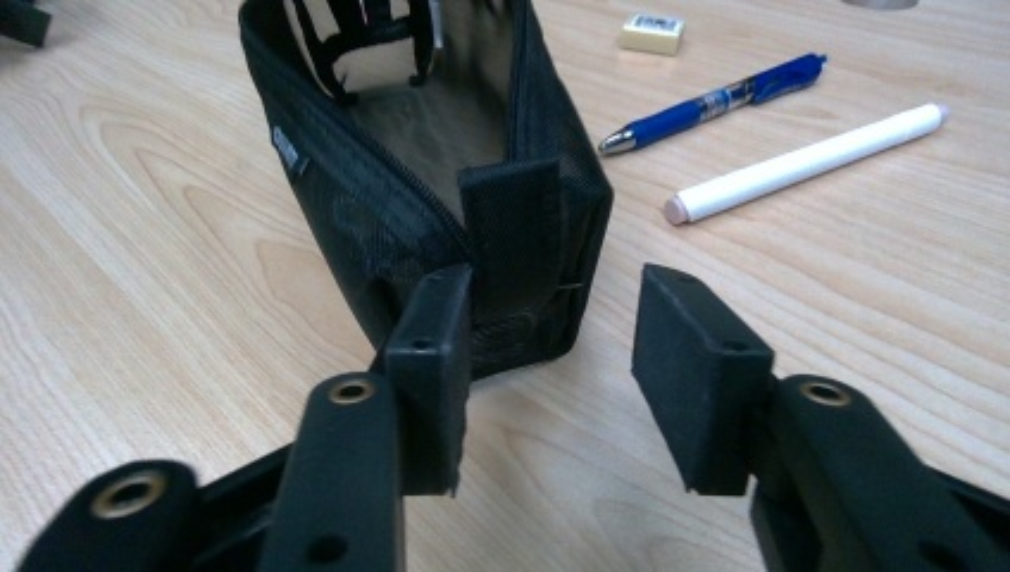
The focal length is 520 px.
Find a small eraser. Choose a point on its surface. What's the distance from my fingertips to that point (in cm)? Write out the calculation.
Where the fingertips would meet: pixel (545, 315), depth ≈ 11.2 cm
Small eraser: pixel (651, 32), depth ≈ 29.1 cm
Forward = object depth - fingertip depth = 29.1 - 11.2 = 17.9 cm
Right of the fingertips ≈ 7.4 cm
Down from the fingertips ≈ -15.0 cm
Straight-line distance = √(forward² + right² + down²) = √(17.9² + 7.4² + (-15.0)²) = 24.5 cm
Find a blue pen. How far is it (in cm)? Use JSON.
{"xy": [787, 77], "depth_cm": 26.0}
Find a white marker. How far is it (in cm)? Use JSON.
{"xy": [758, 179], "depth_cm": 20.4}
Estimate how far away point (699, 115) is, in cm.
24.1
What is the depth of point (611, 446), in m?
0.145
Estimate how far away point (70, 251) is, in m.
0.207
